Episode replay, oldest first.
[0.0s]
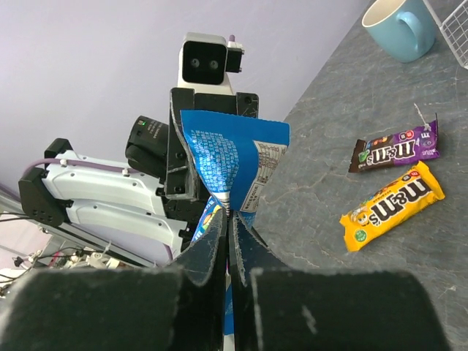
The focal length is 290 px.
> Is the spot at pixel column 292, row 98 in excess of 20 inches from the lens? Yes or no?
Yes.
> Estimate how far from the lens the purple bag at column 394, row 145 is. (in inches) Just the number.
15.8
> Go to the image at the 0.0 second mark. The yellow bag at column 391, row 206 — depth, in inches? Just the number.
13.9
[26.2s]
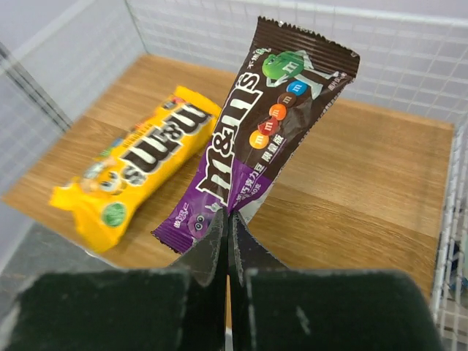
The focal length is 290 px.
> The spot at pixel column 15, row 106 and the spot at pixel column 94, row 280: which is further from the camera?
spot at pixel column 15, row 106
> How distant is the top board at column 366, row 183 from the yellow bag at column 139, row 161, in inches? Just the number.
6.0
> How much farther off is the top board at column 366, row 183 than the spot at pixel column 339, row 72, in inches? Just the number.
2.4
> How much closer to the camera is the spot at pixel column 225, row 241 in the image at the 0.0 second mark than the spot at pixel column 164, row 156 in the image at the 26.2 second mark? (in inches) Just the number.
3.7
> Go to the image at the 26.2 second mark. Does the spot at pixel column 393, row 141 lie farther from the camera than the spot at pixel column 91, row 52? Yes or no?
No.
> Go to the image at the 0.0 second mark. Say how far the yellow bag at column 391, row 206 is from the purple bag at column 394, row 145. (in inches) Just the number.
4.0
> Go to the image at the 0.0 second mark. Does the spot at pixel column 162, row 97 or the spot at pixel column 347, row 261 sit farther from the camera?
spot at pixel column 162, row 97
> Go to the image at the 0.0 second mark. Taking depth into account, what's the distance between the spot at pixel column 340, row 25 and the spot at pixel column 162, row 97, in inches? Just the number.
21.5
